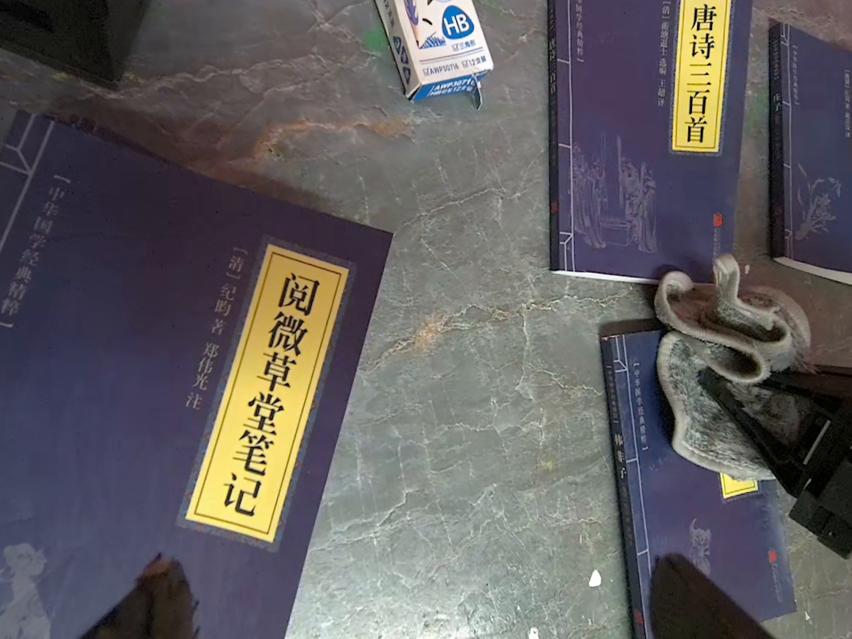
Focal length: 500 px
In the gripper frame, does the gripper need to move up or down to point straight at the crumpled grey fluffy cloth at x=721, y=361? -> Shift down.
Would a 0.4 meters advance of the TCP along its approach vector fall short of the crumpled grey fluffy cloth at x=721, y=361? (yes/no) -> No
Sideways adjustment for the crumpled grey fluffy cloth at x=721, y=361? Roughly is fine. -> That's 0.18 meters right.
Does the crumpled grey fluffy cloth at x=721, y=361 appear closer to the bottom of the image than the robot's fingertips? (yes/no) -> No.
